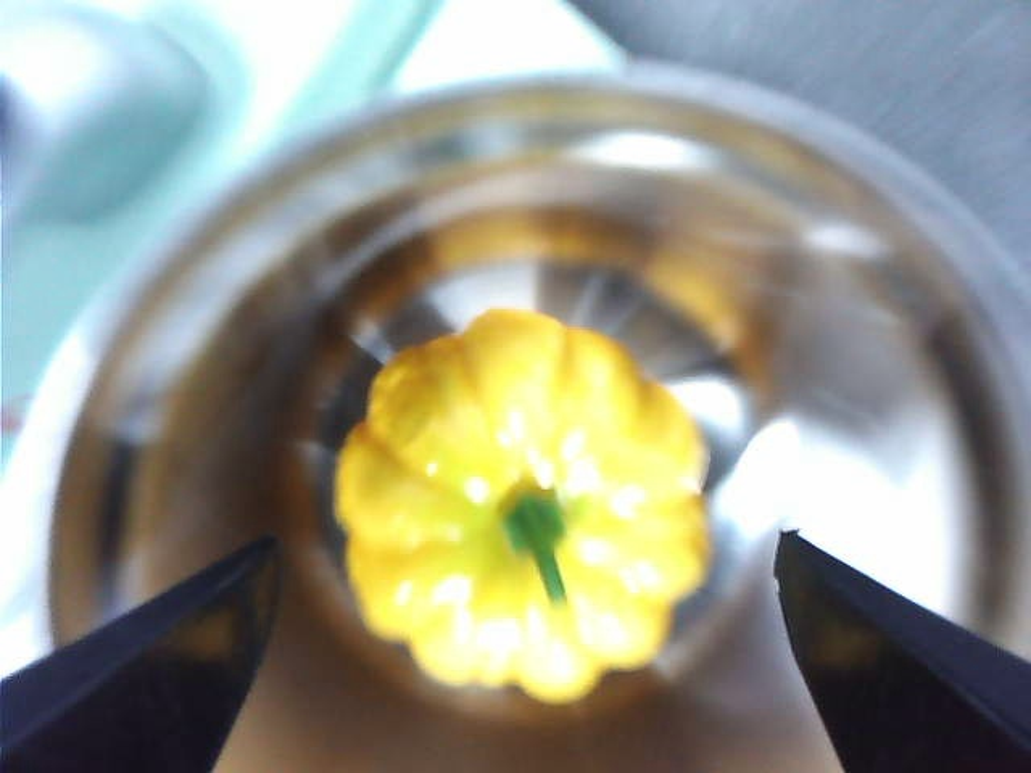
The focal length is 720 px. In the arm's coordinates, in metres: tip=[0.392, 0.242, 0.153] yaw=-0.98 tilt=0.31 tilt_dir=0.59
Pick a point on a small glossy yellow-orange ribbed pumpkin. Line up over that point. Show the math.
Small glossy yellow-orange ribbed pumpkin: at (525, 495)
Where the gripper would land: (533, 537)
Error right in the picture: about -0.001 m
Error up in the picture: about 0.008 m
Picture right, in the arm's axes = (cos(yaw), sin(yaw)) = (cos(-0.98), sin(-0.98)) = (0.557, -0.830)
Picture up, in the arm's axes = (-sin(yaw), cos(yaw)) = (0.830, 0.557)
Move = error right * picture right + error up * picture up = -0.001 * (0.557, -0.830) + 0.008 * (0.830, 0.557) = (0.006, 0.005) m
New position = tip + move = (0.392, 0.242) + (0.006, 0.005) = (0.398, 0.247) m
Length of the move = sqrt(0.006^2 + 0.005^2) = 0.008 m
Lined up before the move (within 0.02 m)? 0.008 < 0.02, so yes
